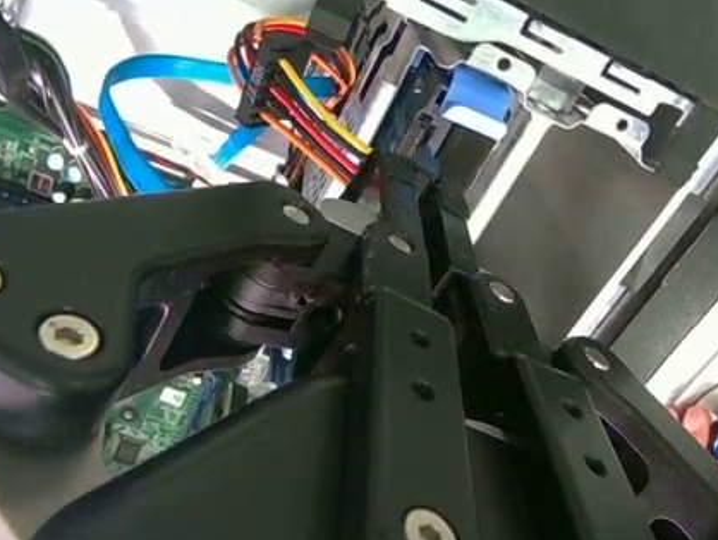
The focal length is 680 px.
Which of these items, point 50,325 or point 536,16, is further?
point 536,16

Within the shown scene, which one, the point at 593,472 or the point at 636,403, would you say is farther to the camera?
the point at 636,403

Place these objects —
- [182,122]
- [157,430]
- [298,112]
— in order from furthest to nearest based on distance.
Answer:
[157,430] → [182,122] → [298,112]

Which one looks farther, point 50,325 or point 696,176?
point 696,176

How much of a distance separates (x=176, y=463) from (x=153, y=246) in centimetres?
3.0

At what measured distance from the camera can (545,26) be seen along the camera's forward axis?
0.491 feet

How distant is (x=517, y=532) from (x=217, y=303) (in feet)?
0.188

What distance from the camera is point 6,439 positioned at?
0.222 feet

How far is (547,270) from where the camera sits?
260 millimetres

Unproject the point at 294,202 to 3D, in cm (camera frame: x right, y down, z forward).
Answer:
(-1.1, -1.1, 11.5)

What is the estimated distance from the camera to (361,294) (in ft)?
0.342

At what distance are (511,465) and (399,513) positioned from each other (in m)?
0.029

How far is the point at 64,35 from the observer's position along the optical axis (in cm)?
30.9

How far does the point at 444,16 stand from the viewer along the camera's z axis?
0.148m

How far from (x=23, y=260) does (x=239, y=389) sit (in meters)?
0.304

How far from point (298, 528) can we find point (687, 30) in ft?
0.448

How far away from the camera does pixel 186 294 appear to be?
94 millimetres

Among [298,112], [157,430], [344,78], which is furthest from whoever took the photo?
[157,430]

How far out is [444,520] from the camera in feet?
0.219

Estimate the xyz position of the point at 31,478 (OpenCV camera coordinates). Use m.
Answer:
(-0.031, 0.020, 0.066)

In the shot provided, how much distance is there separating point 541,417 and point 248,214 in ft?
0.168

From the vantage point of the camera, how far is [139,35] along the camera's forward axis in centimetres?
31.1

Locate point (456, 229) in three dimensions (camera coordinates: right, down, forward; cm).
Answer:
(2.1, -0.9, 14.5)
